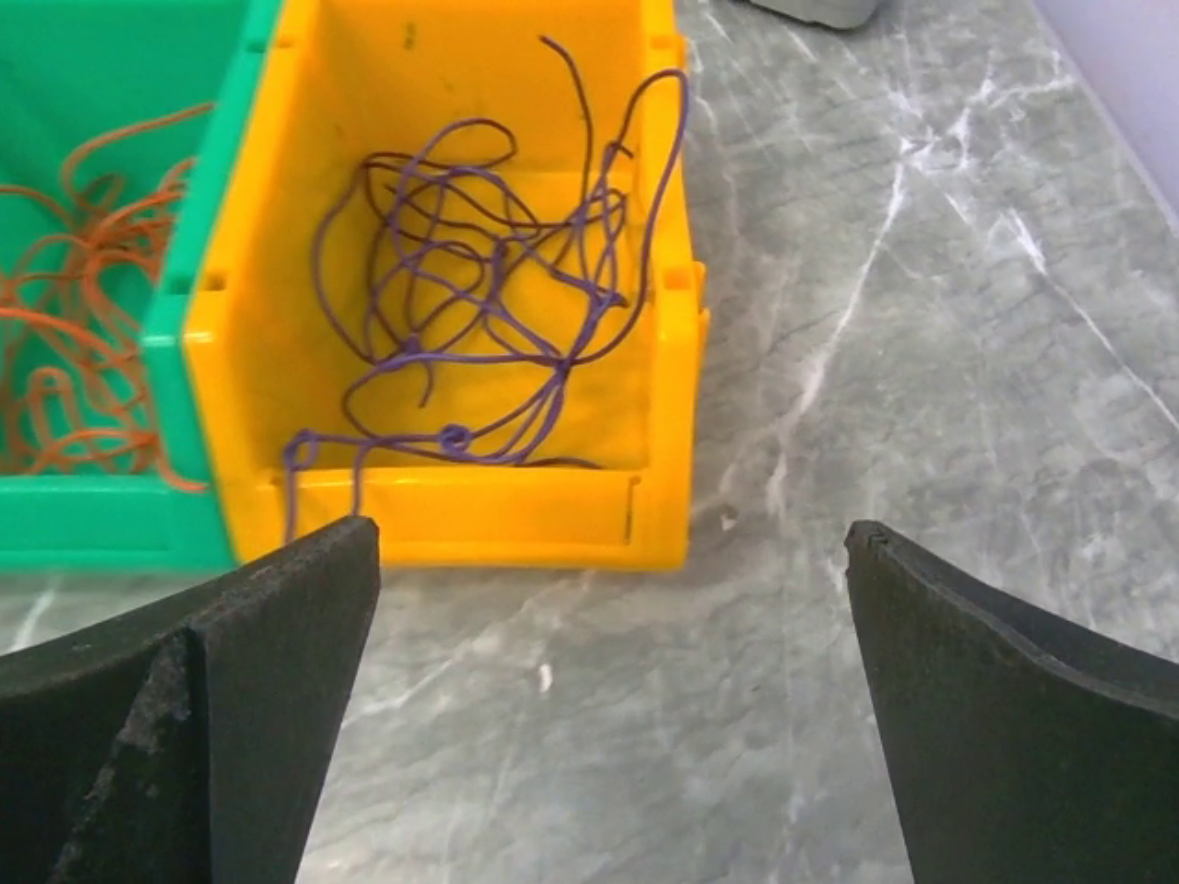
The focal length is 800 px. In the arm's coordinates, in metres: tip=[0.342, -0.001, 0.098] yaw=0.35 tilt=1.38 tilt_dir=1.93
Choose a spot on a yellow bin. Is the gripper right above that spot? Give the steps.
Yellow bin: pixel (387, 69)
Going straight down, the gripper lands at: (624, 659)
Error right in the image ≈ -0.079 m
Error up in the image ≈ 0.180 m
Image right, in the arm's axes = (cos(yaw), sin(yaw)) = (cos(0.35), sin(0.35)) = (0.939, 0.343)
Image up, in the arm's axes = (-sin(yaw), cos(yaw)) = (-0.343, 0.939)
Move = error right · image right + error up · image up = -0.079 · (0.939, 0.343) + 0.180 · (-0.343, 0.939) = (-0.136, 0.142) m
Goal = tip + move = (0.342, -0.001) + (-0.136, 0.142) = (0.206, 0.141) m
Length of the move = √((-0.136)² + 0.142²) = 0.197 m
Lined up (within 0.02 m)? 0.197 ≥ 0.02, so no
